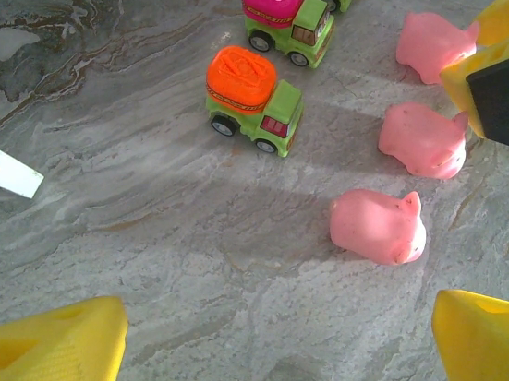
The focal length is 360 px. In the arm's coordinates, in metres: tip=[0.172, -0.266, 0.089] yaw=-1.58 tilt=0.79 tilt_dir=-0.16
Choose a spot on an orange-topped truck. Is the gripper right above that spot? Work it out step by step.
Orange-topped truck: at (247, 100)
Spot straight below the gripper: (251, 308)
Offset right in the image: about -0.007 m
Offset up in the image: about 0.085 m
Image right, in the arm's axes = (cos(yaw), sin(yaw)) = (cos(-1.58), sin(-1.58)) = (-0.009, -1.000)
Image up, in the arm's axes = (-sin(yaw), cos(yaw)) = (1.000, -0.009)
Move = offset right * image right + offset up * image up = -0.007 * (-0.009, -1.000) + 0.085 * (1.000, -0.009) = (0.085, 0.006) m
New position = tip + move = (0.172, -0.266) + (0.085, 0.006) = (0.257, -0.260) m
Length of the move = sqrt(0.085^2 + 0.006^2) = 0.085 m
Lined up (within 0.02 m)? 0.085 >= 0.02, so no
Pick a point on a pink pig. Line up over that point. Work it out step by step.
Pink pig: at (379, 226)
Spot straight below the gripper: (251, 308)
Offset right in the image: about 0.052 m
Offset up in the image: about 0.033 m
Image right, in the arm's axes = (cos(yaw), sin(yaw)) = (cos(-1.58), sin(-1.58)) = (-0.009, -1.000)
Image up, in the arm's axes = (-sin(yaw), cos(yaw)) = (1.000, -0.009)
Move = offset right * image right + offset up * image up = 0.052 * (-0.009, -1.000) + 0.033 * (1.000, -0.009) = (0.033, -0.052) m
New position = tip + move = (0.172, -0.266) + (0.033, -0.052) = (0.205, -0.318) m
Length of the move = sqrt(0.033^2 + (-0.052)^2) = 0.062 m
Lined up before the move (within 0.02 m)? 0.062 >= 0.02, so no
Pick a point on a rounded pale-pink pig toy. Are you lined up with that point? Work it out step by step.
Rounded pale-pink pig toy: at (431, 44)
Spot straight below the gripper: (251, 308)
Offset right in the image: about 0.090 m
Offset up in the image: about 0.131 m
Image right, in the arm's axes = (cos(yaw), sin(yaw)) = (cos(-1.58), sin(-1.58)) = (-0.009, -1.000)
Image up, in the arm's axes = (-sin(yaw), cos(yaw)) = (1.000, -0.009)
Move = offset right * image right + offset up * image up = 0.090 * (-0.009, -1.000) + 0.131 * (1.000, -0.009) = (0.130, -0.091) m
New position = tip + move = (0.172, -0.266) + (0.130, -0.091) = (0.302, -0.357) m
Length of the move = sqrt(0.130^2 + (-0.091)^2) = 0.159 m
Lined up (within 0.02 m)? 0.159 >= 0.02, so no
